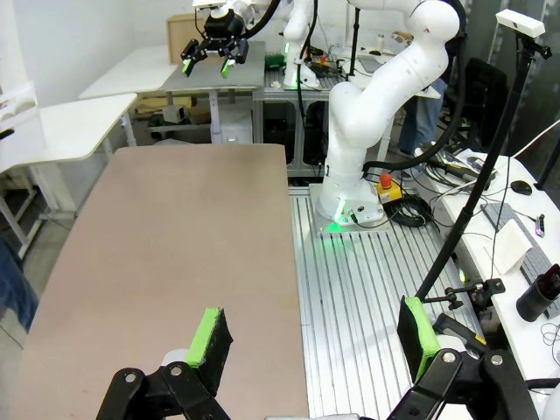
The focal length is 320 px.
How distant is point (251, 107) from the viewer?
6.092 feet

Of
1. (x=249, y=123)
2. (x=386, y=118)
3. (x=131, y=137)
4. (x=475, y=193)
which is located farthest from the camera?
(x=249, y=123)

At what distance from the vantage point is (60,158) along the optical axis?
39.26 inches

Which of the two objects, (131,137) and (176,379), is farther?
(131,137)

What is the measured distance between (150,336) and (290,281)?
311 millimetres

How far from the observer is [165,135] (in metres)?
2.140

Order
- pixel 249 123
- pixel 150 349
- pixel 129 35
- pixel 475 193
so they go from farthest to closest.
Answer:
pixel 129 35
pixel 249 123
pixel 150 349
pixel 475 193

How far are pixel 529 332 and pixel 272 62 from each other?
7.286 feet

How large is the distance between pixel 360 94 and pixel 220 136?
122.8cm

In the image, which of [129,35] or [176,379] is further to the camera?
[129,35]

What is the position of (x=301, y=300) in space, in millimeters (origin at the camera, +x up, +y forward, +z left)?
(-214, 791, -52)

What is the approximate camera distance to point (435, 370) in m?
0.081

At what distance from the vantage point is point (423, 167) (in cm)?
108.7

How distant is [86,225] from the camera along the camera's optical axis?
75.0 centimetres

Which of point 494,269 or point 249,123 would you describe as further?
point 249,123

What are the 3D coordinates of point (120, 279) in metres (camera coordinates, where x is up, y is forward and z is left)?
(-0.140, 0.637, 0.357)

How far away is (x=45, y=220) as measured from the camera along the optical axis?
1907 mm

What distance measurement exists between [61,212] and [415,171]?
2303mm

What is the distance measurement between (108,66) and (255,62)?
4.723 feet

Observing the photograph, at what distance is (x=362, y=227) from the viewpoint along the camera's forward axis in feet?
3.201

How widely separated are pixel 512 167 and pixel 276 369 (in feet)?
4.349

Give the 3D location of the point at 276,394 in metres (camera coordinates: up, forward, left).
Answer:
(-0.302, 0.484, 0.008)

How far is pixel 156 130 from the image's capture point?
2039 mm
